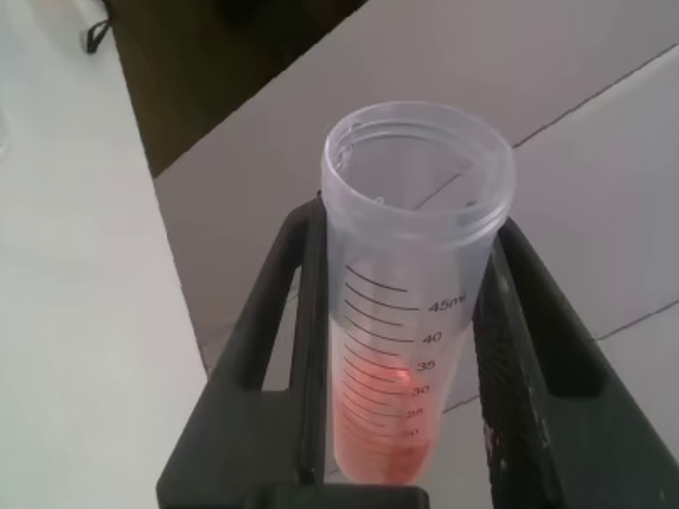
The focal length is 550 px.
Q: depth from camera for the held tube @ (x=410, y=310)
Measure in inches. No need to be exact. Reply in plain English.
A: I'd say 4 inches.
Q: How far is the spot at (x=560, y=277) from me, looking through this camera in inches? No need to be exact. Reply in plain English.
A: Approximately 38 inches.
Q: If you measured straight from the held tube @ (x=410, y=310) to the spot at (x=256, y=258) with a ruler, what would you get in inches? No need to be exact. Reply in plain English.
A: ~46 inches
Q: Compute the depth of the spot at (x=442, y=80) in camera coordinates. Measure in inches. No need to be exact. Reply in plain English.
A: 41 inches or so.
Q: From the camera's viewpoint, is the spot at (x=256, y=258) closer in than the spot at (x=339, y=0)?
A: Yes
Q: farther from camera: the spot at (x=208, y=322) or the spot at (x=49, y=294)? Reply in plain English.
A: The spot at (x=208, y=322) is more distant.
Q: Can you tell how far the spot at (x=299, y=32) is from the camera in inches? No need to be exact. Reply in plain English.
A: Approximately 129 inches.
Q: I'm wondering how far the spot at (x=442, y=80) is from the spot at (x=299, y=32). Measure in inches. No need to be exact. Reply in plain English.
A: 98 inches or so.
